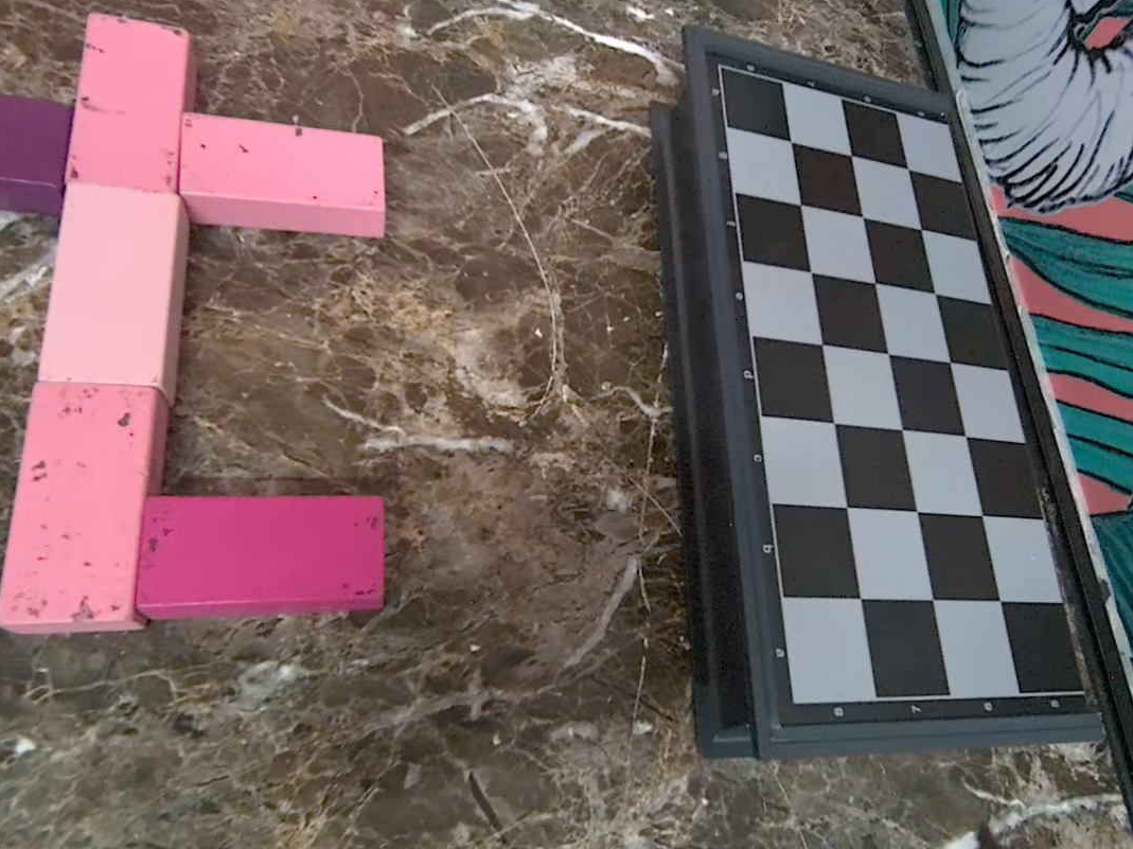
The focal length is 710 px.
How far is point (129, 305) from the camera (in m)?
0.202
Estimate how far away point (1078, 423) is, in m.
0.392
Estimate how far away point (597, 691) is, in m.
0.225
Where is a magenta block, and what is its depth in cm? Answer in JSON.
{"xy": [237, 558], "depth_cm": 19.1}
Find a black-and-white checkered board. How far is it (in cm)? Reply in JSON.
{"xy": [922, 611], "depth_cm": 22.8}
